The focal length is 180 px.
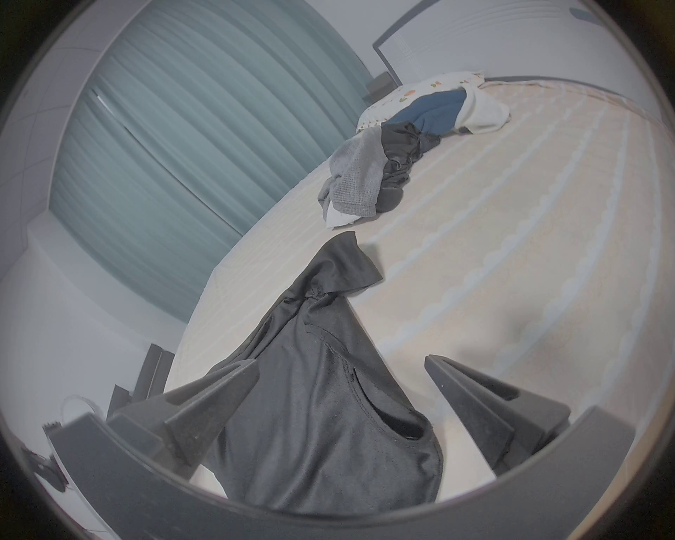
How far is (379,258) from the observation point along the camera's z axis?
0.830ft

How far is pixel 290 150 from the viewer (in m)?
1.225

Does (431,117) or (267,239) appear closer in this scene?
(431,117)

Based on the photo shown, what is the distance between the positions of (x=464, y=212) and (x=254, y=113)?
1.533m

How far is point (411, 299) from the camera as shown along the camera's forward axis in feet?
0.617

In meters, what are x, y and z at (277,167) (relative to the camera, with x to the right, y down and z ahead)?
(-0.462, -0.800, 1.276)

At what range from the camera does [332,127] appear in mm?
1187

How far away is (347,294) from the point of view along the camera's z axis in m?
0.244

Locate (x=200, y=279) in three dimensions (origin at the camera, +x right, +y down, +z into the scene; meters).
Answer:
(-1.456, 0.103, 1.671)

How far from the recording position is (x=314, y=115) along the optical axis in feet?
3.644

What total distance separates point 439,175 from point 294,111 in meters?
1.363

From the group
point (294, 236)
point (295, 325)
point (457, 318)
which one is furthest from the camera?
point (294, 236)

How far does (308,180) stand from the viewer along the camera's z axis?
93.8 cm

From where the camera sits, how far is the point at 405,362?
15.2 cm

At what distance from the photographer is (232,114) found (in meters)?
0.954

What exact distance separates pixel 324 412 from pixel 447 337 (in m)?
0.142

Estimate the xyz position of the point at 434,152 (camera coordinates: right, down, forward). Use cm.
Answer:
(21.8, -26.3, 33.3)

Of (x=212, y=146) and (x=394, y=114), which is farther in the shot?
(x=212, y=146)

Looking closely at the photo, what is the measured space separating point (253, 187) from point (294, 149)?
45.0 centimetres

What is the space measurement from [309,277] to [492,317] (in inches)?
8.48

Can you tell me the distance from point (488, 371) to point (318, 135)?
1.587 metres

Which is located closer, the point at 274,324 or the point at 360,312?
the point at 360,312

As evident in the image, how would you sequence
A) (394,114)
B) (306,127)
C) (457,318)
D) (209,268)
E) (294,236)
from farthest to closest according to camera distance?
(209,268)
(306,127)
(394,114)
(294,236)
(457,318)
